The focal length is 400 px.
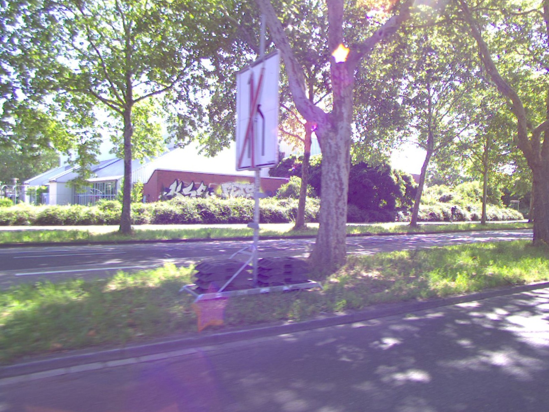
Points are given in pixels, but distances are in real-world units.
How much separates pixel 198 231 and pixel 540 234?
13506mm

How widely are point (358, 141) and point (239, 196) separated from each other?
10.1 metres

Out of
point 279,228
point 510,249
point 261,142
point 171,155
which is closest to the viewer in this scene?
point 261,142

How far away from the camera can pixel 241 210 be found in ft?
97.7

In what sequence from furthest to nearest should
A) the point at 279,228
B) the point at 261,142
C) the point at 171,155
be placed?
1. the point at 171,155
2. the point at 279,228
3. the point at 261,142

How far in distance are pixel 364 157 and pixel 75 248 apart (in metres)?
27.0

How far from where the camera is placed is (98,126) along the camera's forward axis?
871 inches

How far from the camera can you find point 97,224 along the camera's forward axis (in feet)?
65.6

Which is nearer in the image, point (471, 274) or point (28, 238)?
point (471, 274)

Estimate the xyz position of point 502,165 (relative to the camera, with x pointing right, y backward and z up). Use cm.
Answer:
(2628, -4701, 445)

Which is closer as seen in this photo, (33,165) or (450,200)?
(450,200)

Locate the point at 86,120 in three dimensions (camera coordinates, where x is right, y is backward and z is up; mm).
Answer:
(-10018, -21446, 4377)

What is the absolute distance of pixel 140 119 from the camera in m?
24.5

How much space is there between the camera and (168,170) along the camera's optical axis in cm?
3293

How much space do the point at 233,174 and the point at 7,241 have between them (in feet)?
80.7

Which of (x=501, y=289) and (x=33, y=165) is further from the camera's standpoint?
(x=33, y=165)

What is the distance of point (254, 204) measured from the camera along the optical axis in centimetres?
3073

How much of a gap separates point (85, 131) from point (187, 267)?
1723cm

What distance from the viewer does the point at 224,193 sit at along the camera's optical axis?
3633 cm

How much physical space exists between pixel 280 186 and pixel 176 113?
60.6ft

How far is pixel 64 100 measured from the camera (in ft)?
68.4

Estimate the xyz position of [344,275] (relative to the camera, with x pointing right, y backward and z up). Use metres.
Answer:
(1.17, -6.85, -1.14)

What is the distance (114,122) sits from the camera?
22498mm
